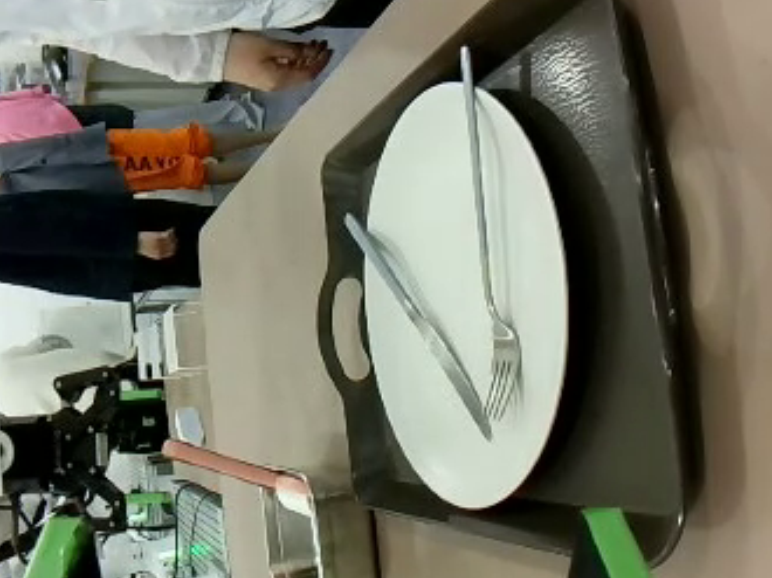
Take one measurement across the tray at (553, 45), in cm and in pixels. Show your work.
Actual size ≈ 29.9 cm
Opposite edges: (463, 26), (529, 543)
Size in the image = sqrt((529 - 463)^2 + (543 - 26)^2) = 521 px
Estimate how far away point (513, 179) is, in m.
0.444
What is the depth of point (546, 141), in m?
0.442
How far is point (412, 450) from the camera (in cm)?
58.4
